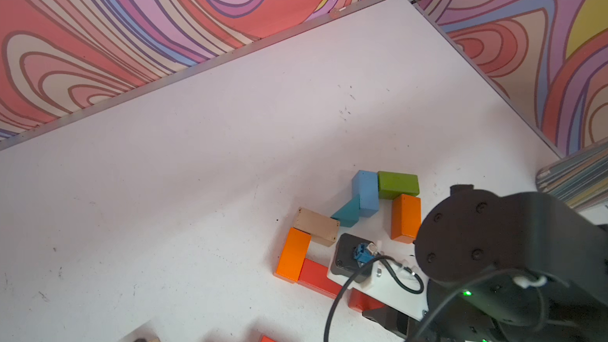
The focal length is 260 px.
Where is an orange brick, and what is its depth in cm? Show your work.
Location: (297, 241)
Edges: (285, 279), (301, 231)
Apparent span = √((301 − 285)² + (279 − 231)²) = 51 px
Actual span ≈ 6.0 cm
Distance = focal length × actual span / apparent span = 260 × 6.0 / 51 = 30.6 cm
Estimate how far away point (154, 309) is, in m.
0.32
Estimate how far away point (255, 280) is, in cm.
34.1
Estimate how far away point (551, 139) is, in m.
0.54
